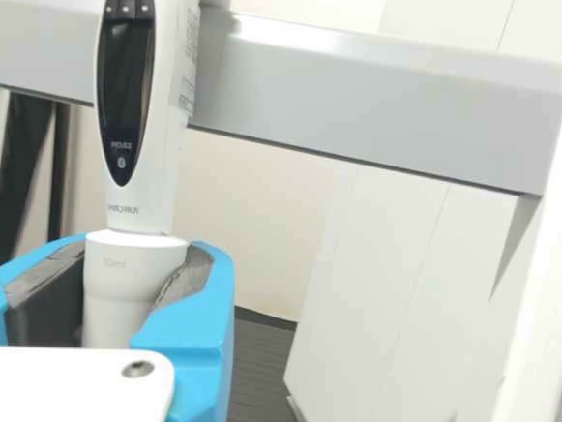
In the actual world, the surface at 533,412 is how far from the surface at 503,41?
Somewhere around 0.232 meters.

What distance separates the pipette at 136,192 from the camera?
It's roughly 0.111 meters from the lens.

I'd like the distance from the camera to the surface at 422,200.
About 0.344 meters from the camera.

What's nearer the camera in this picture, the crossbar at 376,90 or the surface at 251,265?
The crossbar at 376,90 is in front.

